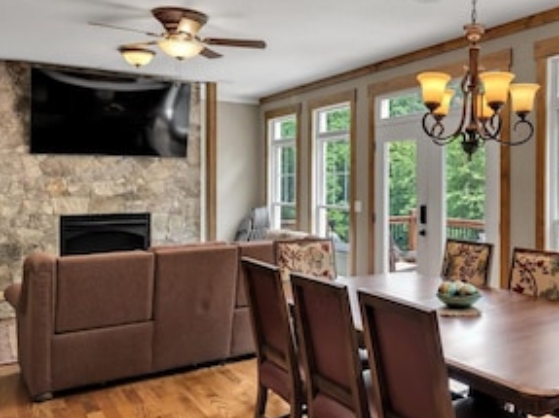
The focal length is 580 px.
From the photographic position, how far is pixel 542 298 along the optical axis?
3.00 metres

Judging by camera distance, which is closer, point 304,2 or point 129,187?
point 304,2

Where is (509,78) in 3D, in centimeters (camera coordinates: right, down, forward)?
(104, -59, 247)

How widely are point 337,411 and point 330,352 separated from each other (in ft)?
0.84

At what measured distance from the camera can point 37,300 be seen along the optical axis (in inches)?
155

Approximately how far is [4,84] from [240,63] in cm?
249

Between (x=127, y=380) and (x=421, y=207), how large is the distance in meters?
2.88

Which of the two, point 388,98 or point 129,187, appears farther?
point 129,187

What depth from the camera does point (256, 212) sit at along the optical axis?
836 cm

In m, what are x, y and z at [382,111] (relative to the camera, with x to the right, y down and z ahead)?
(1.09, -1.02, 5.95)

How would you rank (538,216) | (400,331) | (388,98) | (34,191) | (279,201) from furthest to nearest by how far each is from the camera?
(279,201) → (34,191) → (388,98) → (538,216) → (400,331)

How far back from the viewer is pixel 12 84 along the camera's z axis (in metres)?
6.82

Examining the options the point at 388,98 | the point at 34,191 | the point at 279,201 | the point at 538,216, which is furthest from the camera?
the point at 279,201

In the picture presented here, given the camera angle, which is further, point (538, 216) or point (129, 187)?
point (129, 187)

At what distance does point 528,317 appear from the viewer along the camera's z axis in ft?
8.16

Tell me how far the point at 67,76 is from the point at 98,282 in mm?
3713

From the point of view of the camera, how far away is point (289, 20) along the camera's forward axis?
4.58 meters

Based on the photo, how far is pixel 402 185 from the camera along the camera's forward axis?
19.0 feet

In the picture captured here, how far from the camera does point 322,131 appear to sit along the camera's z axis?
23.6 feet

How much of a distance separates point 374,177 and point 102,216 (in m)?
3.31

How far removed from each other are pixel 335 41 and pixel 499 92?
2913 mm

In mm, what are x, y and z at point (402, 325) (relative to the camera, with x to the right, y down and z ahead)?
(400, 375, 1839)

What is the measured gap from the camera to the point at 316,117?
7218mm
